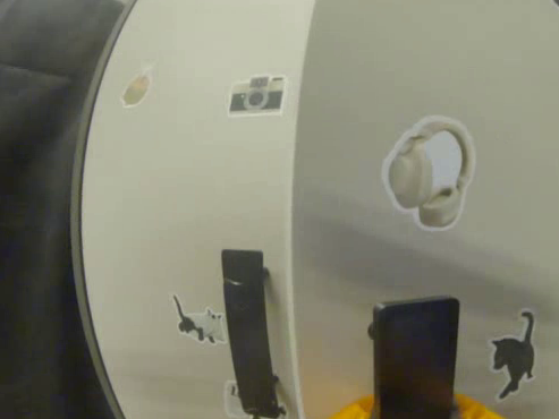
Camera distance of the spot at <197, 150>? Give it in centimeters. 29 cm
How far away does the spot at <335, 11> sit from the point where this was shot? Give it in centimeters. 18 cm
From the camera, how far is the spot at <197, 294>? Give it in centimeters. 29 cm
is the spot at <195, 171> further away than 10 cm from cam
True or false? True
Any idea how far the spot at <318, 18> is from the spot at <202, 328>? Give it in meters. 0.27 m
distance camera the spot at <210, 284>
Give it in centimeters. 28 cm
